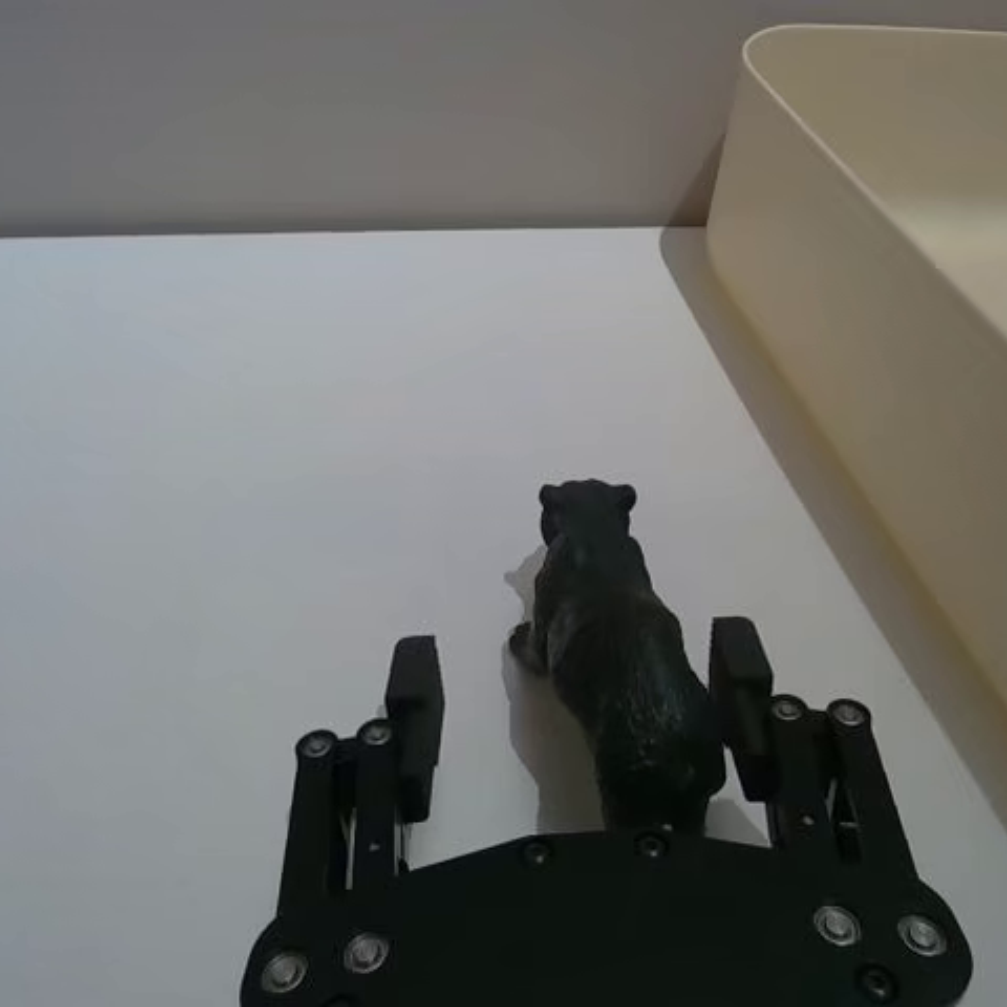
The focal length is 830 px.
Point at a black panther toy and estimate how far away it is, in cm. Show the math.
Location: (605, 638)
Opposite edges: (555, 683), (681, 637)
Apparent size = √((681 - 555)² + (683 - 637)²) = 134 px
Real size ≈ 2.6 cm
Depth = focal length × real size / apparent size = 830 × 2.6 / 134 = 16.1 cm
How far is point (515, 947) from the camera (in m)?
0.102
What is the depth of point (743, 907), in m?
0.106
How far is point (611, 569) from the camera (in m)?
0.170
